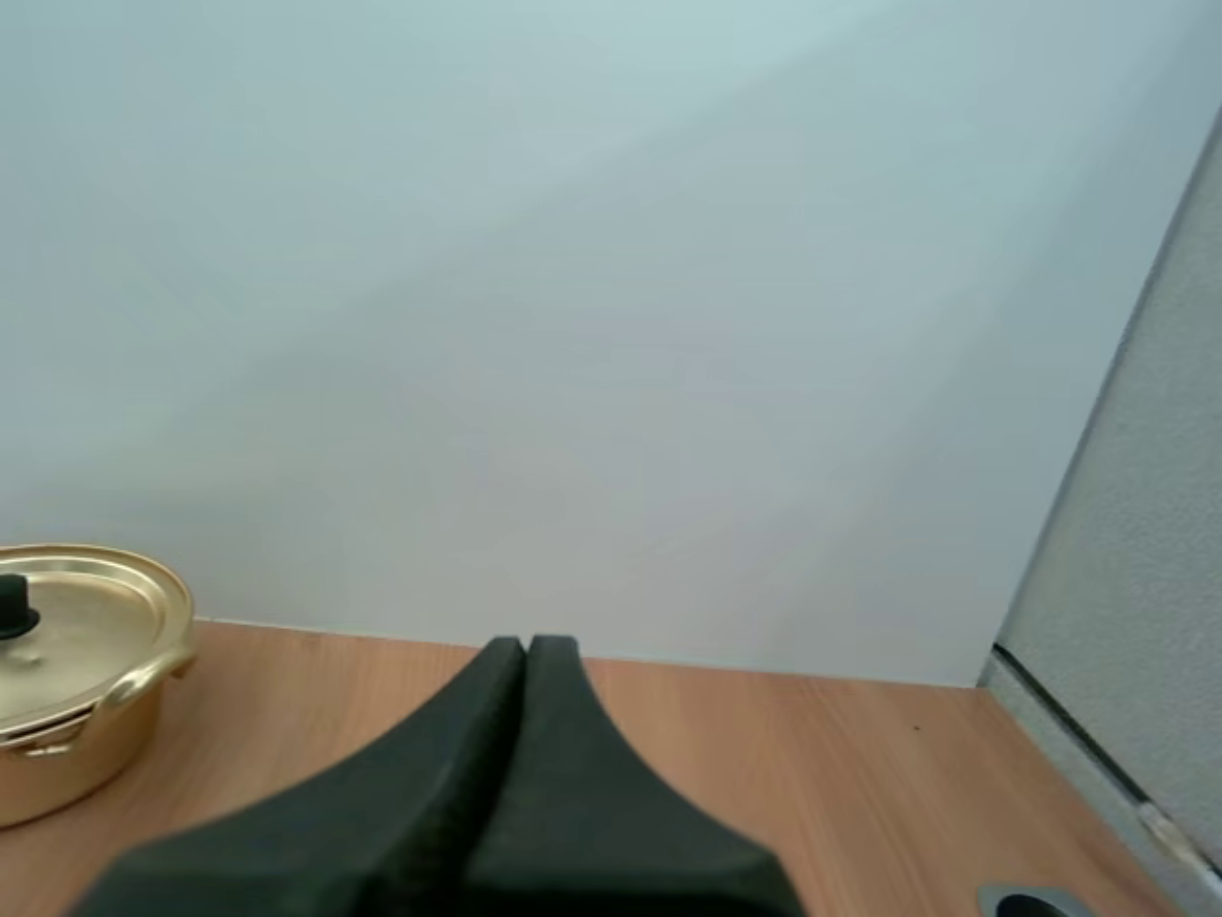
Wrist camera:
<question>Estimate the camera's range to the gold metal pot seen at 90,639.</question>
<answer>about 382 millimeters</answer>
